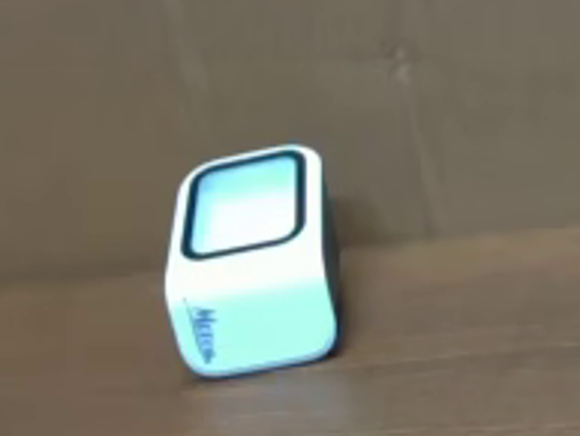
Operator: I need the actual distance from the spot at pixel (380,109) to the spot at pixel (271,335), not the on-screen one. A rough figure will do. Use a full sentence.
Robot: The spot at pixel (380,109) and the spot at pixel (271,335) are 0.18 m apart.
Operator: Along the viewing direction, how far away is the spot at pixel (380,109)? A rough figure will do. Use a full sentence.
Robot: The z-distance from the camera to the spot at pixel (380,109) is 0.64 m.
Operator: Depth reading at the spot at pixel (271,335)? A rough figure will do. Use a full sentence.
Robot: The spot at pixel (271,335) lies at roughly 0.53 m from the camera.
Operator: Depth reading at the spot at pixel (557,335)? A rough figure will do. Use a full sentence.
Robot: In camera coordinates, the spot at pixel (557,335) has a depth of 0.50 m.
